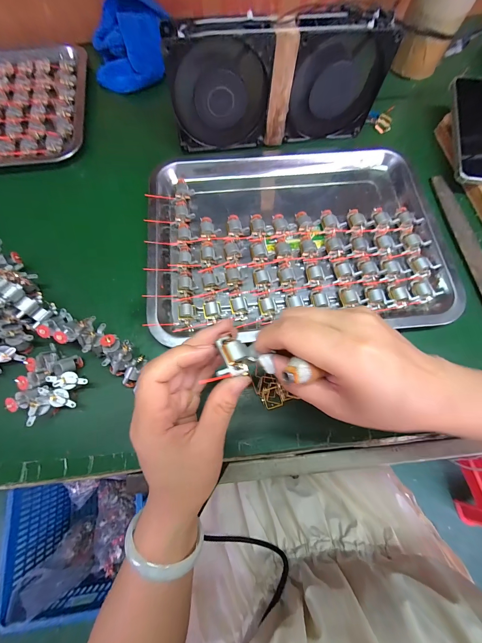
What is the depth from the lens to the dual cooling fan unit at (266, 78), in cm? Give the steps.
Opposite edges: (164, 59), (401, 39)
Physical size across the line of sight ~ 29.6 cm
Size in the image = sqrt((401 - 164)**2 + (59 - 39)**2) = 238 px
Focal length ~ 260 px
Depth = focal length * physical size / size in the image = 260 * 29.6 / 238 = 32.3 cm
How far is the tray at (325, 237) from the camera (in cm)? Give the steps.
Opposite edges: (145, 268), (447, 246)
Physical size across the line of sight ~ 37.6 cm
Size in the image = sqrt((447 - 145)**2 + (268 - 246)**2) = 303 px
Depth = focal length * physical size / size in the image = 260 * 37.6 / 303 = 32.3 cm
